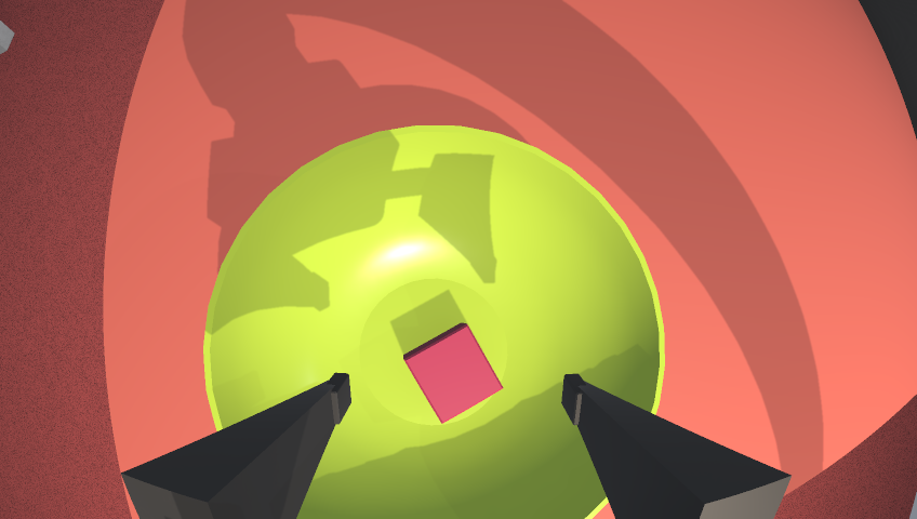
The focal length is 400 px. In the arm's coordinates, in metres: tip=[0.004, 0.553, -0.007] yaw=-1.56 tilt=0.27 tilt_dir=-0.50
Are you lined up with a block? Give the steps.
Block: at (452, 372)
Spot straight below the gripper: (445, 376)
Error right in the picture ≈ 0.004 m
Error up in the picture ≈ 0.002 m
Picture right, in the arm's axes = (cos(yaw), sin(yaw)) = (cos(-1.56), sin(-1.56)) = (0.011, -1.000)
Picture up, in the arm's axes = (-sin(yaw), cos(yaw)) = (1.000, 0.011)
Move = error right × picture right + error up × picture up = 0.004 × (0.011, -1.000) + 0.002 × (1.000, 0.011) = (0.002, -0.004) m
Goal = tip + move = (0.004, 0.553) + (0.002, -0.004) = (0.006, 0.549) m
Length of the move = √(0.002² + (-0.004)²) = 0.004 m
Lined up (within 0.02 m)? 0.004 < 0.02, so yes
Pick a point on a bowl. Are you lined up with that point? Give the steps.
Bowl: at (417, 274)
Spot straight below the gripper: (445, 376)
Error right in the picture ≈ -0.011 m
Error up in the picture ≈ 0.049 m
Picture right, in the arm's axes = (cos(yaw), sin(yaw)) = (cos(-1.56), sin(-1.56)) = (0.011, -1.000)
Picture up, in the arm's axes = (-sin(yaw), cos(yaw)) = (1.000, 0.011)
Move = error right × picture right + error up × picture up = -0.011 × (0.011, -1.000) + 0.049 × (1.000, 0.011) = (0.049, 0.012) m
Goal = tip + move = (0.004, 0.553) + (0.049, 0.012) = (0.053, 0.565) m
Length of the move = √(0.049² + 0.012²) = 0.050 m
Lined up (within 0.02 m)? 0.050 ≥ 0.02, so no
